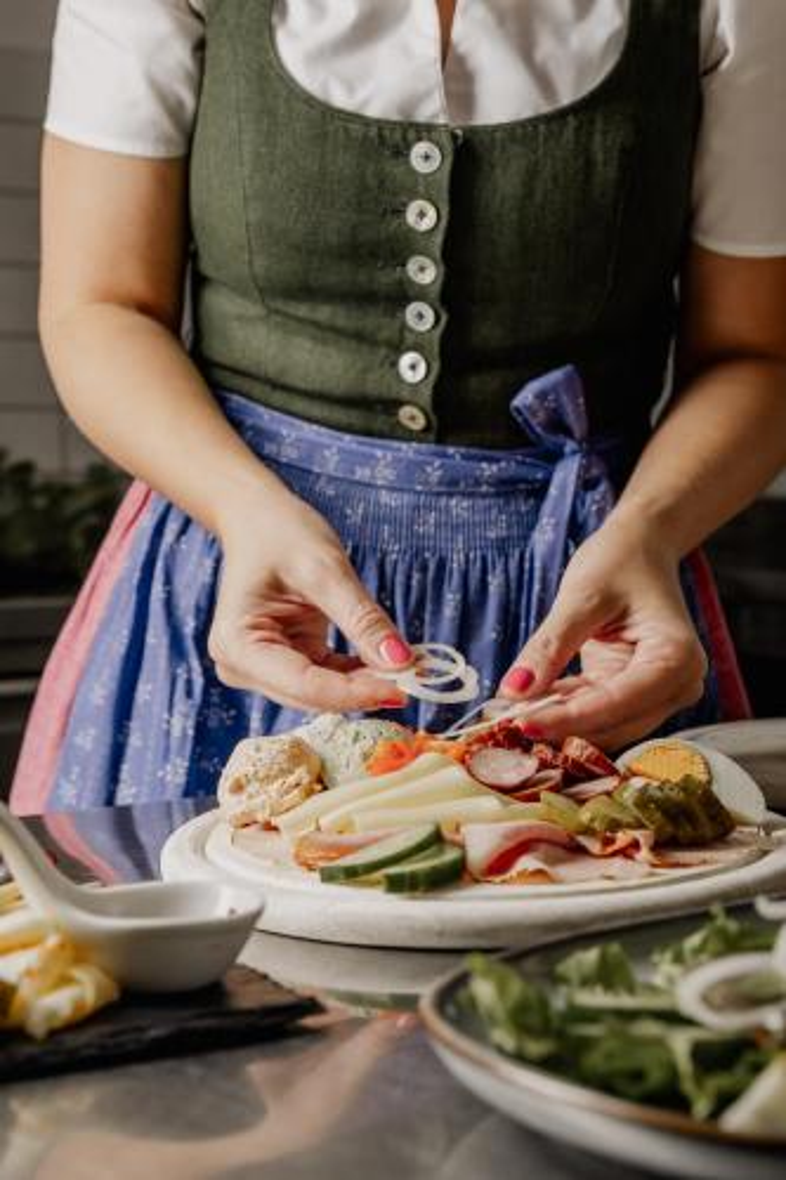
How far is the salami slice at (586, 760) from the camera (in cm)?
150.1
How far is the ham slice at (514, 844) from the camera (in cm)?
139.6
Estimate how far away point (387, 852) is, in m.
1.381
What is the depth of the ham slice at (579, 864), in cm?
140.2
